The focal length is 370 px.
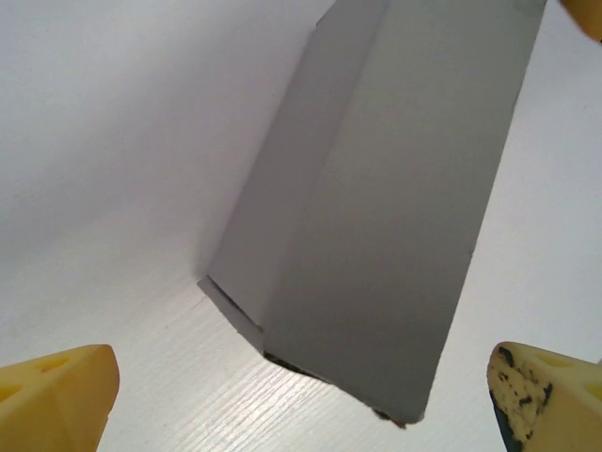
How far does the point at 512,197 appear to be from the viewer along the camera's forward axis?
0.792 feet

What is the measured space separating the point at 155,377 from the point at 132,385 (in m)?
0.011

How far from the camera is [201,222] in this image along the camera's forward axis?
0.184m

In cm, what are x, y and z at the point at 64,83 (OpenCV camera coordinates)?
(-10.7, -6.5, 16.7)

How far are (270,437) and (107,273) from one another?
4.64 inches

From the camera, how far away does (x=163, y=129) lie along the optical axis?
0.588 ft

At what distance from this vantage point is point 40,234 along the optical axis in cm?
16.4

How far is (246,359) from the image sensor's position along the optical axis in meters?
0.190

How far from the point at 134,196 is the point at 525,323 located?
0.253 metres

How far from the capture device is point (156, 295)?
177 millimetres

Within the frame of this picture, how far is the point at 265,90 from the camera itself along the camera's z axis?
0.194m

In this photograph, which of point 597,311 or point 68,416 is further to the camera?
point 597,311

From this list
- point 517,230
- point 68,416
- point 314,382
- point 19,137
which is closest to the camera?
point 68,416

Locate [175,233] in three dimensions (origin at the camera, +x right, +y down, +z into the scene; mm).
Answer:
(-60, 3, 180)

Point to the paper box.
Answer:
[386, 206]

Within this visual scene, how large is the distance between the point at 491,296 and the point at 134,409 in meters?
0.216

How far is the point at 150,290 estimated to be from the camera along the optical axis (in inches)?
6.96

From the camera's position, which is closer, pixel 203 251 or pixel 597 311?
pixel 203 251
